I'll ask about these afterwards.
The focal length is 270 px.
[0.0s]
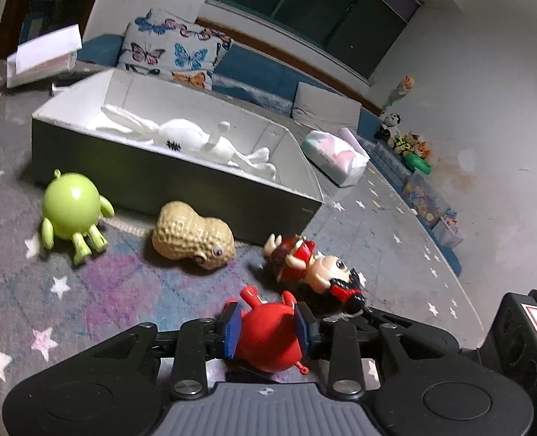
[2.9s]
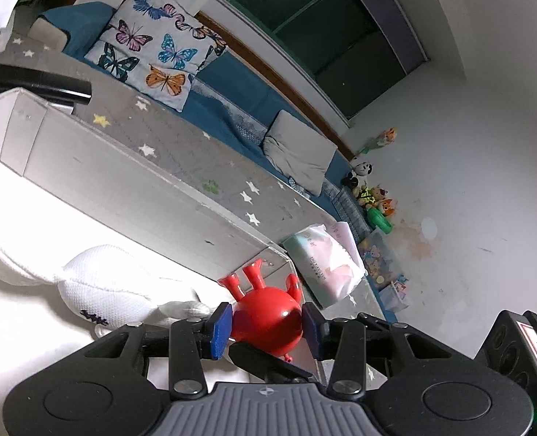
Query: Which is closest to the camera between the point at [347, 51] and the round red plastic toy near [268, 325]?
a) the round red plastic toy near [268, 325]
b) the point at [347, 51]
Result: a)
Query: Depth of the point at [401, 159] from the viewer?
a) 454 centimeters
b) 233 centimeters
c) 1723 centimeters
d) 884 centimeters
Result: b)
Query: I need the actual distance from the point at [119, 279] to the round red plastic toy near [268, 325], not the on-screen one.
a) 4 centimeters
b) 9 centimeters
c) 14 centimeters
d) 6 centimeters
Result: b)
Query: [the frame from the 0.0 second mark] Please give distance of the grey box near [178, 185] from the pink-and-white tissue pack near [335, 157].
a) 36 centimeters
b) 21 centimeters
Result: a)
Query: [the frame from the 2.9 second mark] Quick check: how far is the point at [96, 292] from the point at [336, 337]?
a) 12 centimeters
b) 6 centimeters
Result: a)
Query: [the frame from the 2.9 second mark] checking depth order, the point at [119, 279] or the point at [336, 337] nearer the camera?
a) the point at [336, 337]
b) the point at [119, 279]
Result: a)
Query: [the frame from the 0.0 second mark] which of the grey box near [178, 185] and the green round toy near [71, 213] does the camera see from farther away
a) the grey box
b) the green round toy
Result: a)
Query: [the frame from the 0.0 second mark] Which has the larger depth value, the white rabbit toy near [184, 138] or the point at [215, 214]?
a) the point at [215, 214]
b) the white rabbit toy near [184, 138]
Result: b)
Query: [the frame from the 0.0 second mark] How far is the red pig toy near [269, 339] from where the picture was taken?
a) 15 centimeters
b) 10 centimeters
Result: a)
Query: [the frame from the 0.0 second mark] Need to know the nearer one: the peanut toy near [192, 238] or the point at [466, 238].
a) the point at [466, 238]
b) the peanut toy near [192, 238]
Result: b)
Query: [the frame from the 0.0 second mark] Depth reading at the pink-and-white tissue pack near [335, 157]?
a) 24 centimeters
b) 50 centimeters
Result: b)
